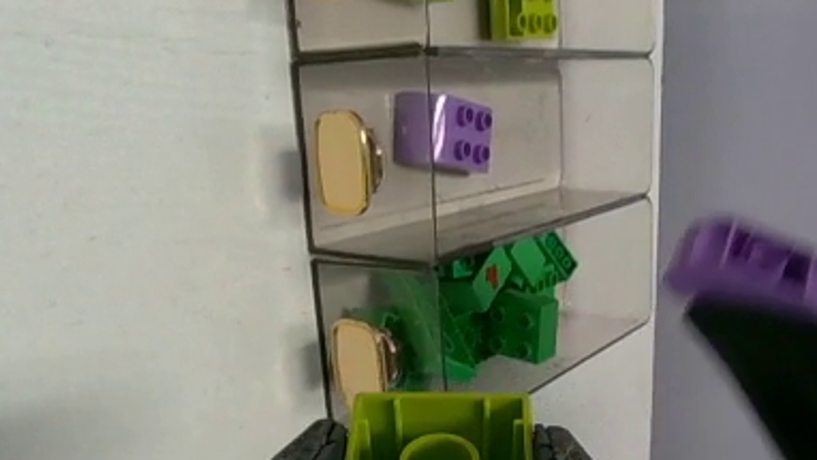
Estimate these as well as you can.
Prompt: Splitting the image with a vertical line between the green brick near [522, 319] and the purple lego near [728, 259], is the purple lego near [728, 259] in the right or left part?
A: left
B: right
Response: B

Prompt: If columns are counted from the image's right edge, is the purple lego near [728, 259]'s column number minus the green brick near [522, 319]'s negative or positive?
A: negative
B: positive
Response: A

